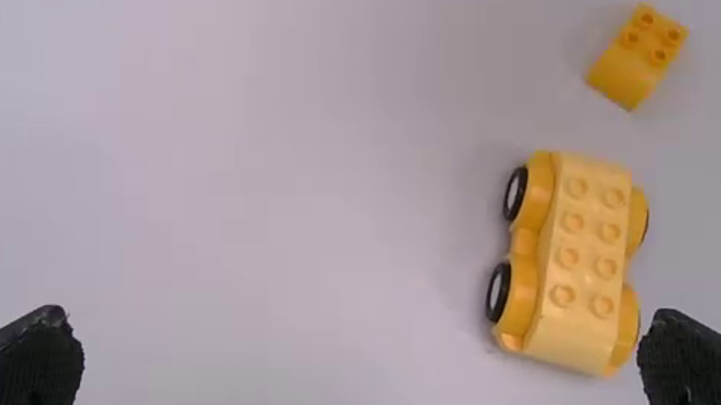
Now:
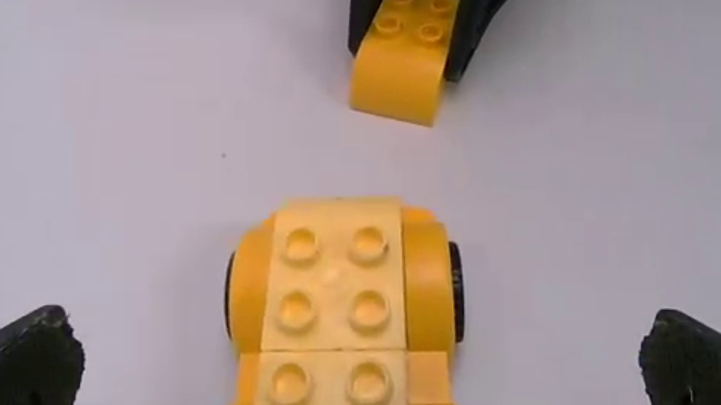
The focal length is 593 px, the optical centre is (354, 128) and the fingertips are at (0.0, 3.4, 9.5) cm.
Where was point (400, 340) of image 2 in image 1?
[623, 250]
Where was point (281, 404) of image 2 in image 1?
[565, 265]
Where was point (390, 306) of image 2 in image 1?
[622, 233]
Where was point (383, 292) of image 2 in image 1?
[619, 225]
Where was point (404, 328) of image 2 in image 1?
[625, 244]
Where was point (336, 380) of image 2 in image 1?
[592, 262]
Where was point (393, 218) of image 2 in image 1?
[628, 186]
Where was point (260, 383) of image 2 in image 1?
[551, 251]
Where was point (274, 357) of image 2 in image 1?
[561, 241]
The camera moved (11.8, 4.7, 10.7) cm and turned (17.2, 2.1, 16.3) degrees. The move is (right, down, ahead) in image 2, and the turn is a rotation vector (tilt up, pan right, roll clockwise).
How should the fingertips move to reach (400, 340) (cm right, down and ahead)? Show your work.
Match in image 1: (623, 250)
Lens distortion: small
Without the rotation = (623, 250) rotated by (-17.2, -2.1, -16.3) degrees = (672, 359)
Parallax in x = 672 - 400 = 272 px
Pixels from centre = 672 - 354 = 318 px
Depth = (focal length * move right - pixels from centre * move ahead) / parallax = (593 * 11.8 - 318 * 10.7) / 272 = (6997.4 - 3402.6) / 272 = 3594.8 / 272 = 13.2 cm
Right of the camera = (x - centre x) * depth / focal length = (400 - 354) * 13.2 / 593 = 1.0 cm
Down from the camera = (y - centre y) * depth / focal length = (340 - 128) * 13.2 / 593 = 4.7 cm
From the fingertips = (right, down, depth) - fingertips = (1.0, 4.7, 13.2) - (0.0, 3.4, 9.5) = (1.0, 1.3, 3.7) cm
Is that point where the fingertips would close? no
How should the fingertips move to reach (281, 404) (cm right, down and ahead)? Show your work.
Match in image 1: (565, 265)
Lens distortion: small
Without the rotation = (565, 265) rotated by (-17.2, -2.1, -16.3) degrees = (621, 395)
Parallax in x = 621 - 281 = 340 px
Pixels from centre = 621 - 354 = 267 px
Depth = (focal length * move right - pixels from centre * move ahead) / parallax = (593 * 11.8 - 267 * 10.7) / 340 = (6997.4 - 2856.9) / 340 = 4140.5 / 340 = 12.2 cm
Right of the camera = (x - centre x) * depth / focal length = (281 - 354) * 12.2 / 593 = -1.5 cm
Down from the camera = (y - centre y) * depth / focal length = (404 - 128) * 12.2 / 593 = 5.7 cm
From the fingertips = (right, down, depth) - fingertips = (-1.5, 5.7, 12.2) - (0.0, 3.4, 9.5) = (-1.5, 2.3, 2.7) cm
Is that point where the fingertips would close? no
